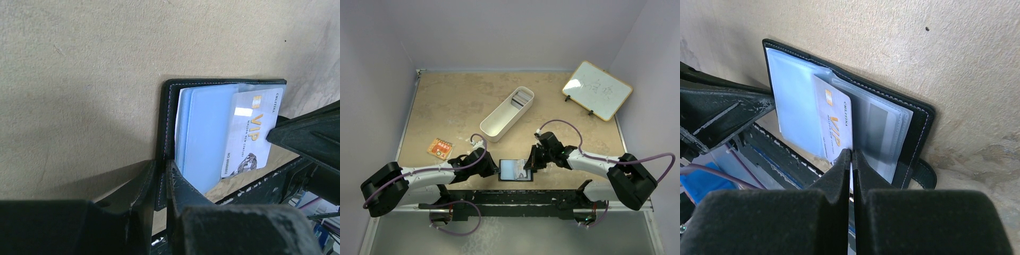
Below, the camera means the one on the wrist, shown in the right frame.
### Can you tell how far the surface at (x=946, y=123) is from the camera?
Roughly 11.5 centimetres from the viewpoint.

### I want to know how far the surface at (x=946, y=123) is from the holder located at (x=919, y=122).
Around 1.4 centimetres, point to point.

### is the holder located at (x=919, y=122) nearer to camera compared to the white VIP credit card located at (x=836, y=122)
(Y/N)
Y.

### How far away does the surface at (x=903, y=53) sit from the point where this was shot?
I'd estimate 11.1 centimetres.

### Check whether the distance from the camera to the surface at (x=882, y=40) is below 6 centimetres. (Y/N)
N.

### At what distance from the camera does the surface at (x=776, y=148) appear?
The surface at (x=776, y=148) sits about 30.3 centimetres away.

